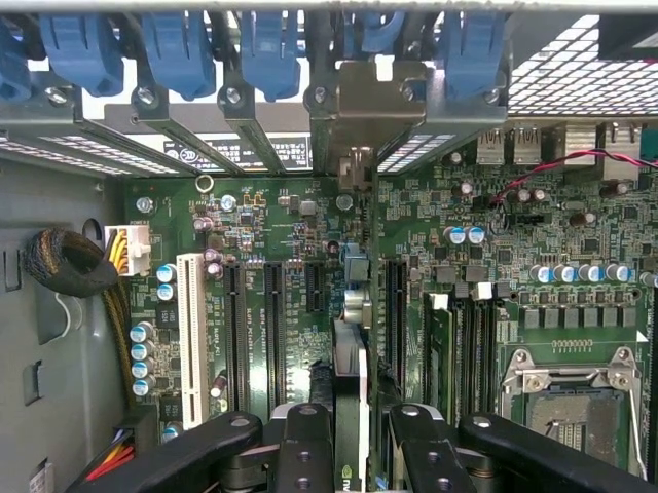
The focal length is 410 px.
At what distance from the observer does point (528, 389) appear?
210 mm

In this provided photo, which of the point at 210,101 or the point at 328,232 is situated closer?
the point at 210,101

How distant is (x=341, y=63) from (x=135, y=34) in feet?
0.148

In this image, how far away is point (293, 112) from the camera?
99mm

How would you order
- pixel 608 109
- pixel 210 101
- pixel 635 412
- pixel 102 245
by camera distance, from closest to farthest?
pixel 210 101 → pixel 608 109 → pixel 102 245 → pixel 635 412

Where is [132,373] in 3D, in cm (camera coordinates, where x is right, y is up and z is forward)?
(-9.9, -6.2, 20.2)

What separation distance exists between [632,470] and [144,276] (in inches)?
10.98

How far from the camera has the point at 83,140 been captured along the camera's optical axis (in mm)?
112

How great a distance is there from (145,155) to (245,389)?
125 mm

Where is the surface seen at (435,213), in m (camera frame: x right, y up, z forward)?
(0.055, 0.019, 0.207)

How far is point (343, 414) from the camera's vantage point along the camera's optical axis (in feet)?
0.389

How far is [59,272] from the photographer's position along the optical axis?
141mm

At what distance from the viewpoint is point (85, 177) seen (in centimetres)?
17.9

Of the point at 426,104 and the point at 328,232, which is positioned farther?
the point at 328,232

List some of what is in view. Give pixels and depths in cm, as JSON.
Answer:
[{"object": "motherboard", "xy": [514, 236], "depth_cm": 20.8}, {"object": "gpu", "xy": [350, 394], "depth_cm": 11.8}]

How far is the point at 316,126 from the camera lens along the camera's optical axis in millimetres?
105

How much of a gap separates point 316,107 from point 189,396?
0.523ft

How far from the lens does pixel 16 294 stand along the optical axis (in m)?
0.140
